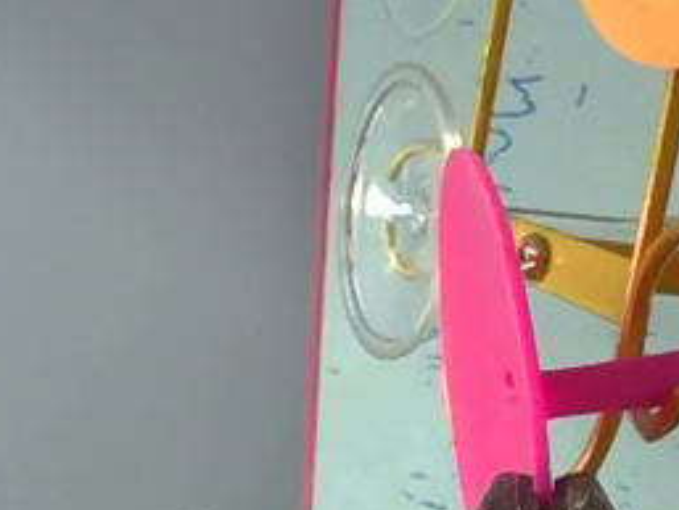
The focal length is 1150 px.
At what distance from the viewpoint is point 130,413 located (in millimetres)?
761

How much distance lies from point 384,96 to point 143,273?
48.8cm

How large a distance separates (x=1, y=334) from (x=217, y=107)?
19.0 cm

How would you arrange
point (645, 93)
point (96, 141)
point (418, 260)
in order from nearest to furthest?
point (418, 260)
point (645, 93)
point (96, 141)

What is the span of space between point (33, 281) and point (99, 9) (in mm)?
167

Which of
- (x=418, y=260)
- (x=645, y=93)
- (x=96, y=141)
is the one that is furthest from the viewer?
(x=96, y=141)

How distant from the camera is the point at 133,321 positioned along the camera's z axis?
2.476ft

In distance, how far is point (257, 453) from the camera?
782 millimetres

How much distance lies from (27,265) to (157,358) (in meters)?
0.09

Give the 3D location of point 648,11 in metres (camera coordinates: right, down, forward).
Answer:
(0.050, -0.039, 0.184)

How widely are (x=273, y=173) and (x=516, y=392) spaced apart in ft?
2.05

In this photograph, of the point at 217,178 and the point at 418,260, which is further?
the point at 217,178

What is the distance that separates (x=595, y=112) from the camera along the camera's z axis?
0.65 metres

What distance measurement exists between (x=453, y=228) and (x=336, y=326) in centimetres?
53.8

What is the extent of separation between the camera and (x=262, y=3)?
75.4cm

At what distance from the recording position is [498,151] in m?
0.67

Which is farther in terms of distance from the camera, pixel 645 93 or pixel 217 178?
pixel 217 178

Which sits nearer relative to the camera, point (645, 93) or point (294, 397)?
point (645, 93)

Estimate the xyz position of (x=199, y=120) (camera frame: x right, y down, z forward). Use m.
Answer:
(-0.083, -0.082, 0.751)

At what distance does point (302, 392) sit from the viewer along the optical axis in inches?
30.90

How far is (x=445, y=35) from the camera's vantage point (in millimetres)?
269

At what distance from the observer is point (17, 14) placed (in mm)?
724

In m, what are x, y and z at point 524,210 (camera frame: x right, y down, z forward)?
(0.108, -0.026, 0.666)
